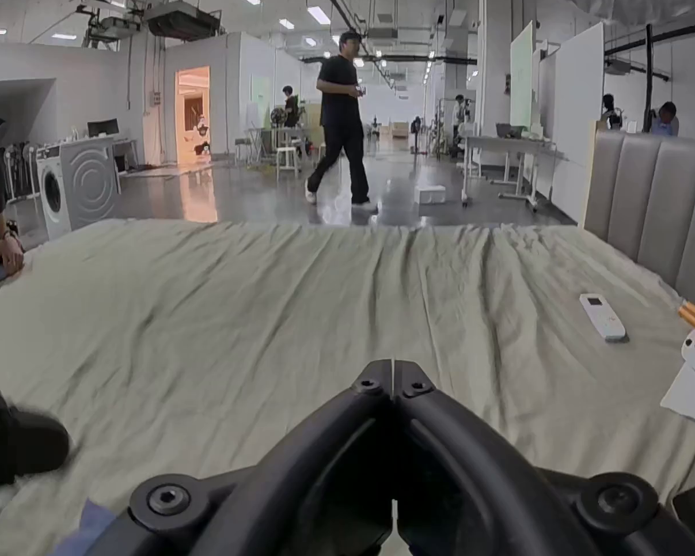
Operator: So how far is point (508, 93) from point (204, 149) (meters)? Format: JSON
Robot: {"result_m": 6.56}
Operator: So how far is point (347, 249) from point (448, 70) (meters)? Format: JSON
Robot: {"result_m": 6.99}
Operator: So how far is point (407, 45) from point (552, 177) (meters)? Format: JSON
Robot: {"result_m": 5.48}
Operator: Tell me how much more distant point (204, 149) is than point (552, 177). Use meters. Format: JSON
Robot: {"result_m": 3.90}
